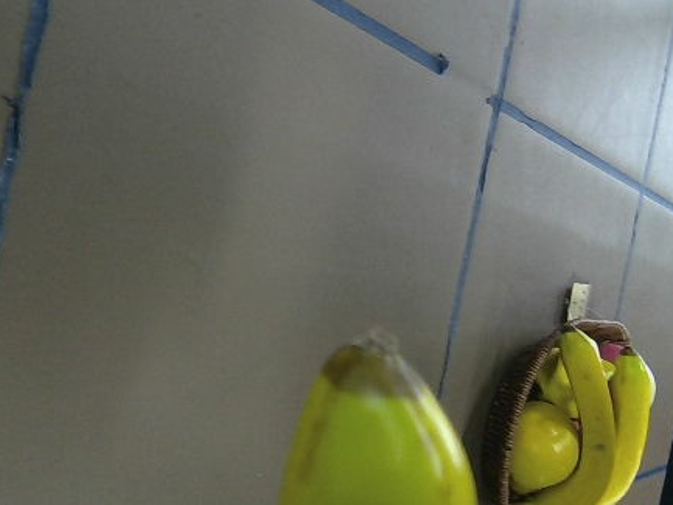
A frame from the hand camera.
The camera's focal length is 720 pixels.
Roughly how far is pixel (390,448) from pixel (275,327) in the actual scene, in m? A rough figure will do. approx. 0.32 metres
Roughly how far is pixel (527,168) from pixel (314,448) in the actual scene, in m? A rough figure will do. approx. 0.57 metres
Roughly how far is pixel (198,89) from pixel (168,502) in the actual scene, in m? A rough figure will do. approx. 0.23 metres
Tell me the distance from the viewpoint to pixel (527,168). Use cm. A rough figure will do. approx. 66 centimetres
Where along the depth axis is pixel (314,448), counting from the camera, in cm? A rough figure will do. approx. 13 centimetres
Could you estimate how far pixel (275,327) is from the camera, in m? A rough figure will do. approx. 0.44 metres
